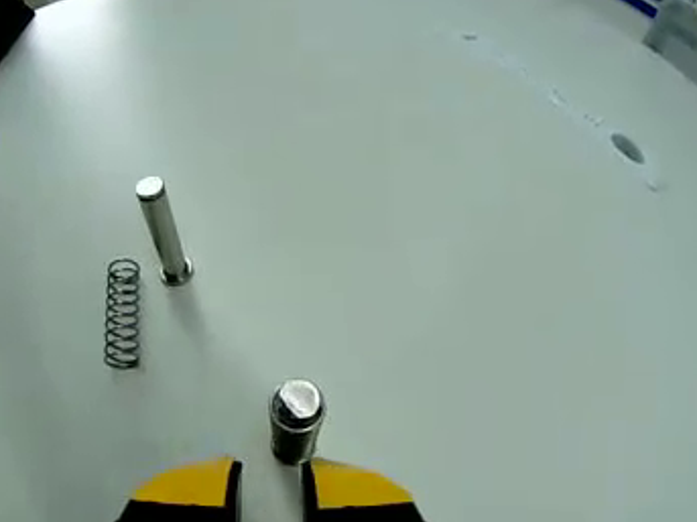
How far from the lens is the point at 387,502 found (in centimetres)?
8.3

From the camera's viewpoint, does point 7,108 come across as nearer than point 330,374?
No

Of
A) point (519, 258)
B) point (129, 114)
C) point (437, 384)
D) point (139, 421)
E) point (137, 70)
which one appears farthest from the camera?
point (137, 70)

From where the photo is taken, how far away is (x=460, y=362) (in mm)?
184

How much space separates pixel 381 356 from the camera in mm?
182

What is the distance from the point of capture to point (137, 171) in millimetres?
234

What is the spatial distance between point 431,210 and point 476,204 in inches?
1.25

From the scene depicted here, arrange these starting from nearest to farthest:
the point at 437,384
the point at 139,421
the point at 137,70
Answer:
1. the point at 139,421
2. the point at 437,384
3. the point at 137,70

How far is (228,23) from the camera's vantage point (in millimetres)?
387

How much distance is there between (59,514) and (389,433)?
13.6 centimetres

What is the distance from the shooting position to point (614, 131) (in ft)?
1.155

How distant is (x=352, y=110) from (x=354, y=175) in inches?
2.87

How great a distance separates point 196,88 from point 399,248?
20.6cm

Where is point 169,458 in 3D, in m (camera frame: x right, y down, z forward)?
(-0.065, 0.076, 0.140)

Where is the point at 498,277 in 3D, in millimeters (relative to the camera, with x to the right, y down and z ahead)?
(80, 8, 217)

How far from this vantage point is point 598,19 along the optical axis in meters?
0.687

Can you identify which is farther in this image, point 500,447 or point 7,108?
point 7,108

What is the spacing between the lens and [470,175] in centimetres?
26.6

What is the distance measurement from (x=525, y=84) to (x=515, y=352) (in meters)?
0.299

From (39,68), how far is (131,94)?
15.9cm

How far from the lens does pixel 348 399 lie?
167 mm

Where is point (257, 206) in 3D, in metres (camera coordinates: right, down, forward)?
(-0.049, -0.030, 0.226)
